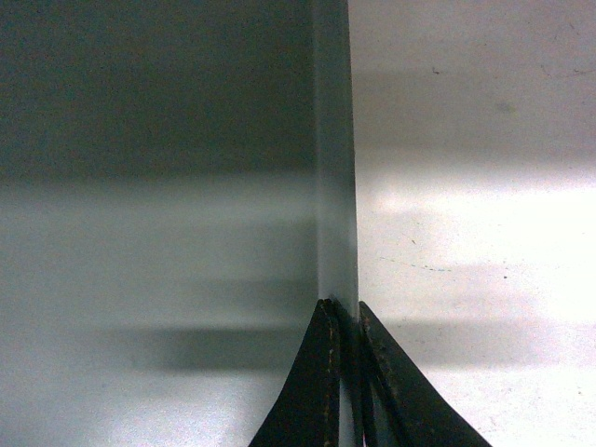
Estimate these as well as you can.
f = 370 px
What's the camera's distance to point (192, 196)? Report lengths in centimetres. 11
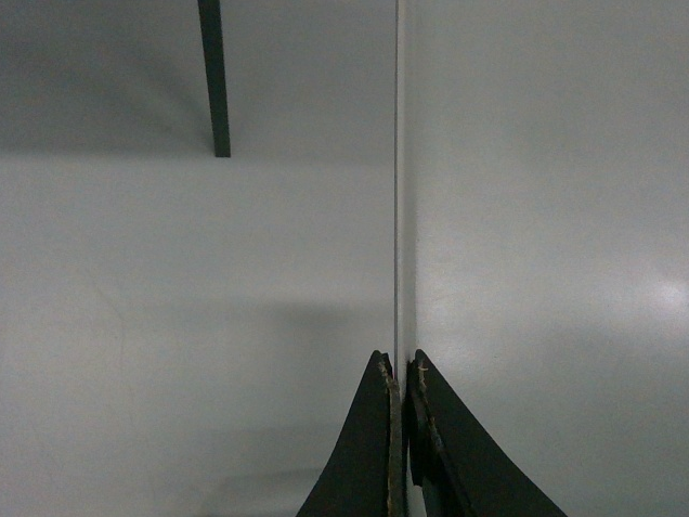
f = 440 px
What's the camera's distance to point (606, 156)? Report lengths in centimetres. 13
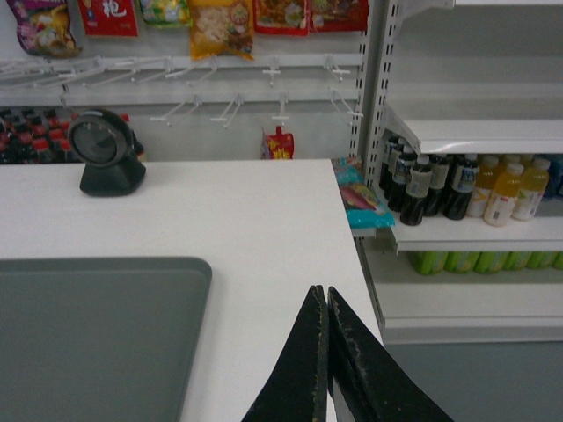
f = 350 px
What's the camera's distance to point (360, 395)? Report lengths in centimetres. 7
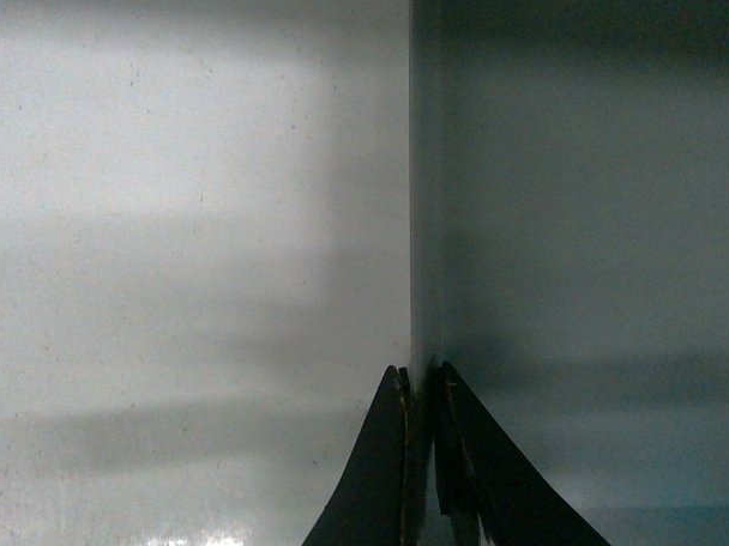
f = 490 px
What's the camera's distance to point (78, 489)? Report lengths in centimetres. 10
